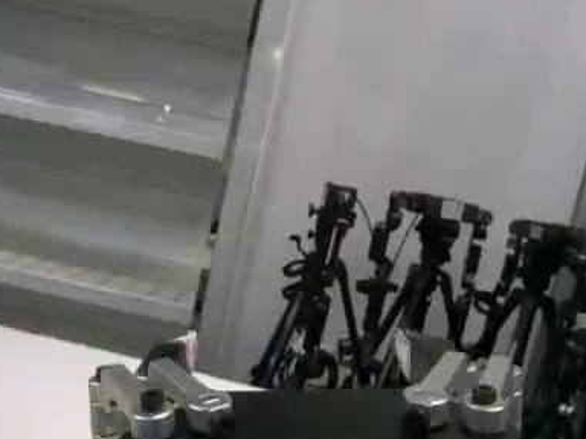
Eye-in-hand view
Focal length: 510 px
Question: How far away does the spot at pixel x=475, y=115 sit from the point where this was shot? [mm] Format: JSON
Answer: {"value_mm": 1610}

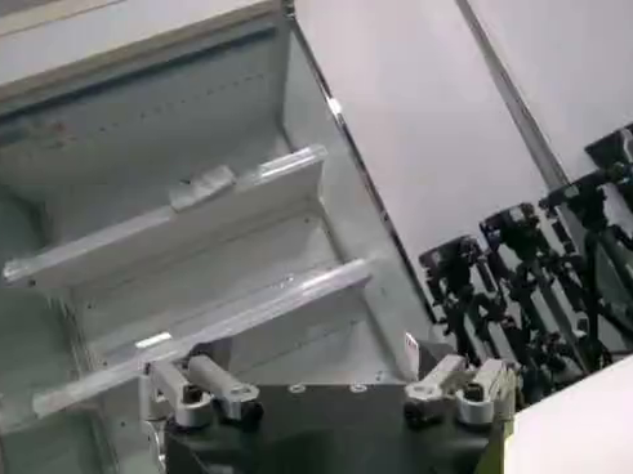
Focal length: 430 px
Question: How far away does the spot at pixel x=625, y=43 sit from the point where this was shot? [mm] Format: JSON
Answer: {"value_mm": 2143}

